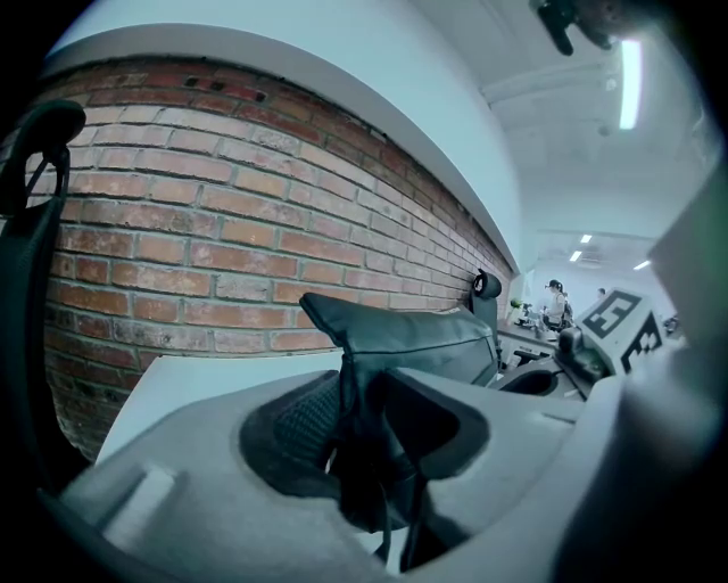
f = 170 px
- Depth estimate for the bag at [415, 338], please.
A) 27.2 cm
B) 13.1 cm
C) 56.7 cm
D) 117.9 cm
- B) 13.1 cm
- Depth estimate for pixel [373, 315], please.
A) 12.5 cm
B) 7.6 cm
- A) 12.5 cm
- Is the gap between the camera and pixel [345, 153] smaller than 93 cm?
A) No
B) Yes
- B) Yes
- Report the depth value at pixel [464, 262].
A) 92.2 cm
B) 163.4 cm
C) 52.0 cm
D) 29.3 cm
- A) 92.2 cm
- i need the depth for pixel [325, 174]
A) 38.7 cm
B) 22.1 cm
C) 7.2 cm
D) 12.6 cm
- A) 38.7 cm
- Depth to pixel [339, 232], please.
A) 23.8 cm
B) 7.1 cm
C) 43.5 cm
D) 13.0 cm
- C) 43.5 cm
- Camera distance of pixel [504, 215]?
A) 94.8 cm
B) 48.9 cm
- A) 94.8 cm
